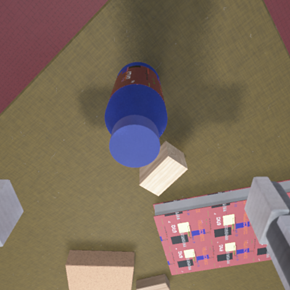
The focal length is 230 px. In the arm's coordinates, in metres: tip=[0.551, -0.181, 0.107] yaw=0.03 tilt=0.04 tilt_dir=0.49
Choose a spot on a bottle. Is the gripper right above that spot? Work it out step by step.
Bottle: pixel (136, 115)
Going straight down, the gripper lands at: (134, 148)
Error right in the image ≈ 0.001 m
Error up in the image ≈ 0.016 m
Image right, in the arm's axes = (cos(yaw), sin(yaw)) = (cos(0.03), sin(0.03)) = (1.000, 0.030)
Image up, in the arm's axes = (-sin(yaw), cos(yaw)) = (-0.030, 1.000)
Move = error right × image right + error up × image up = 0.001 × (1.000, 0.030) + 0.016 × (-0.030, 1.000) = (0.001, 0.016) m
New position = tip + move = (0.551, -0.181) + (0.001, 0.016) = (0.552, -0.165) m
Length of the move = √(0.001² + 0.016²) = 0.016 m
Lined up (within 0.02 m)? 0.016 < 0.02, so yes
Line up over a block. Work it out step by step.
Block: pixel (163, 170)
Going straight down, the gripper lands at: (134, 148)
Error right in the image ≈ 0.024 m
Error up in the image ≈ -0.087 m
Image right, in the arm's axes = (cos(yaw), sin(yaw)) = (cos(0.03), sin(0.03)) = (1.000, 0.030)
Image up, in the arm's axes = (-sin(yaw), cos(yaw)) = (-0.030, 1.000)
Move = error right × image right + error up × image up = 0.024 × (1.000, 0.030) + (-0.087) × (-0.030, 1.000) = (0.027, -0.086) m
New position = tip + move = (0.551, -0.181) + (0.027, -0.086) = (0.578, -0.267) m
Length of the move = √(0.027² + (-0.086)²) = 0.090 m
Lined up already (within 0.02 m)? 0.090 ≥ 0.02, so no
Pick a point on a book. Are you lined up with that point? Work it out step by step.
Book: pixel (220, 227)
Going straight down, the gripper lands at: (134, 148)
Error right in the image ≈ 0.108 m
Error up in the image ≈ -0.202 m
Image right, in the arm's axes = (cos(yaw), sin(yaw)) = (cos(0.03), sin(0.03)) = (1.000, 0.030)
Image up, in the arm's axes = (-sin(yaw), cos(yaw)) = (-0.030, 1.000)
Move = error right × image right + error up × image up = 0.108 × (1.000, 0.030) + (-0.202) × (-0.030, 1.000) = (0.114, -0.199) m
New position = tip + move = (0.551, -0.181) + (0.114, -0.199) = (0.665, -0.380) m
Length of the move = √(0.114² + (-0.199)²) = 0.229 m
Lined up (within 0.02 m)? 0.229 ≥ 0.02, so no
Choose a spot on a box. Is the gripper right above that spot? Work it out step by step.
Box: pixel (100, 269)
Going straight down, the gripper lands at: (134, 148)
Error right in the image ≈ -0.074 m
Error up in the image ≈ -0.289 m
Image right, in the arm's axes = (cos(yaw), sin(yaw)) = (cos(0.03), sin(0.03)) = (1.000, 0.030)
Image up, in the arm's axes = (-sin(yaw), cos(yaw)) = (-0.030, 1.000)
Move = error right × image right + error up × image up = -0.074 × (1.000, 0.030) + (-0.289) × (-0.030, 1.000) = (-0.065, -0.291) m
New position = tip + move = (0.551, -0.181) + (-0.065, -0.291) = (0.486, -0.472) m
Length of the move = √((-0.065)² + (-0.291)²) = 0.298 m
Lined up (within 0.02 m)? 0.298 ≥ 0.02, so no
